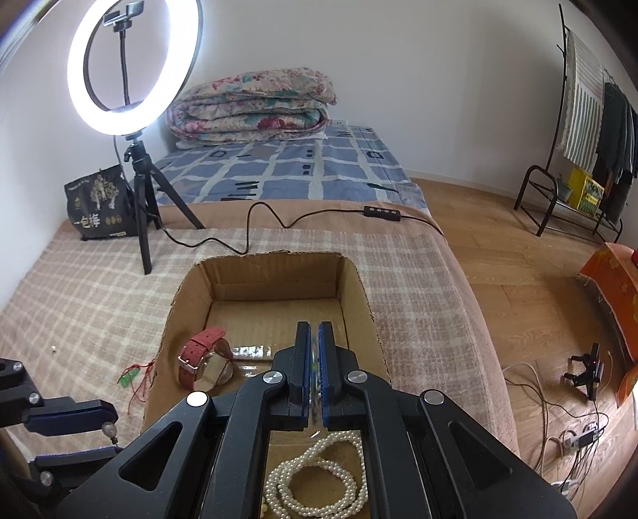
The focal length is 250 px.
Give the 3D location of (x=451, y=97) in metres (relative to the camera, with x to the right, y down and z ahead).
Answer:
(0.821, -1.006, 1.040)

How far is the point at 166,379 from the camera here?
0.512 feet

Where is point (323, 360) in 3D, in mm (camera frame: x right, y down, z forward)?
(4, 36, 90)

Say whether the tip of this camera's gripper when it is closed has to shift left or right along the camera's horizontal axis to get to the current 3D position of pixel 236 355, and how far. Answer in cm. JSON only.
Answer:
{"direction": "left", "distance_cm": 7.7}

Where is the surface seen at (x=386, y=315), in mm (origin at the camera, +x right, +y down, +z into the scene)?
(81, 56, 264)

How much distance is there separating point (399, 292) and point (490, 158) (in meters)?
1.646

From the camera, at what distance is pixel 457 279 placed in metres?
0.305

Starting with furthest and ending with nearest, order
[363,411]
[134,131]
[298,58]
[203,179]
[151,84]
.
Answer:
[298,58], [203,179], [134,131], [151,84], [363,411]

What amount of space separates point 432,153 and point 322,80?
90.5 centimetres

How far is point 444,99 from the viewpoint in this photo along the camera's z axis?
3.485 feet

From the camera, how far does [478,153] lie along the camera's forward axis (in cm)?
124.5

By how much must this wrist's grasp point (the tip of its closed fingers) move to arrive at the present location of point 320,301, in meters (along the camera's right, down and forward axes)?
(0.006, 0.004, 0.146)

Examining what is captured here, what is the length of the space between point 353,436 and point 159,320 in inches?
9.86

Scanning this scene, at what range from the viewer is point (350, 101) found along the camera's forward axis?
3.832 ft

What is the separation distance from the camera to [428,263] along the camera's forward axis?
32.4 centimetres

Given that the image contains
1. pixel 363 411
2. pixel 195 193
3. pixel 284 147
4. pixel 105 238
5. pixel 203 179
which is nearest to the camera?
pixel 363 411

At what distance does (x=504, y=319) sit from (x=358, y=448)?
0.761m

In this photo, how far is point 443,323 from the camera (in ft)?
0.807

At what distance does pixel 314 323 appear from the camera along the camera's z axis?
0.828ft

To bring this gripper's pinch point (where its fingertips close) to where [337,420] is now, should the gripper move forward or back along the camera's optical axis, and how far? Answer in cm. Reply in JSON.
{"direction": "back", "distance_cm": 6.3}

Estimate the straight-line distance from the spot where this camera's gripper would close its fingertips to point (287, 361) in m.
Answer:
0.042

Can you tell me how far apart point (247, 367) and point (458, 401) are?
0.205 m

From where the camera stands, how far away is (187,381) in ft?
0.530

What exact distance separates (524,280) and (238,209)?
109.1 centimetres

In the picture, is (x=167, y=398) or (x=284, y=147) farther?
(x=284, y=147)

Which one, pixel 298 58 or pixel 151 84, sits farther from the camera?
pixel 298 58

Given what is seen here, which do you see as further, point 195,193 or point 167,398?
point 195,193
